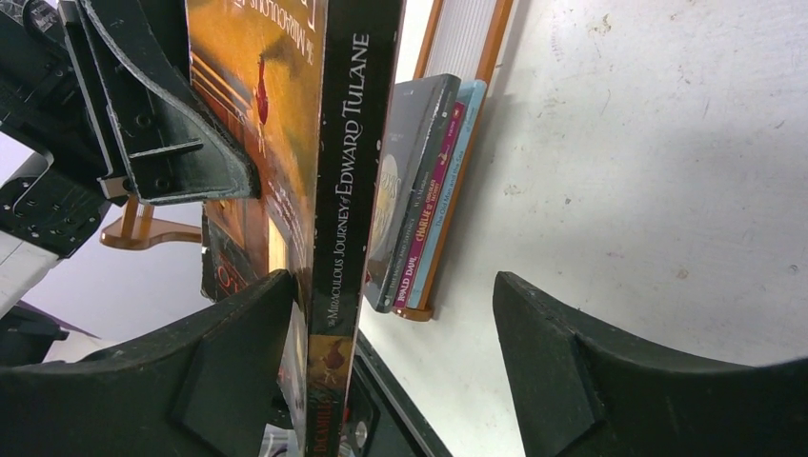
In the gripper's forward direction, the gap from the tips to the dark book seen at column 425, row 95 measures 0.26 m.
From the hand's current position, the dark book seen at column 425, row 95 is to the right.
